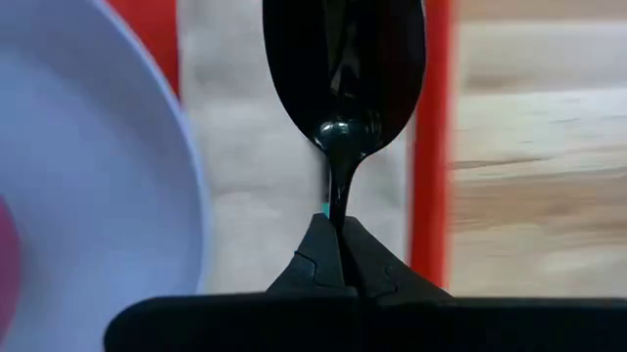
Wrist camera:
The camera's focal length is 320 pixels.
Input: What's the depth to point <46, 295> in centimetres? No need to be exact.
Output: 16
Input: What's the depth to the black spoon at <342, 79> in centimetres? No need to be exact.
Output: 9
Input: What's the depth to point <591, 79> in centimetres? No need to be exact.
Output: 23
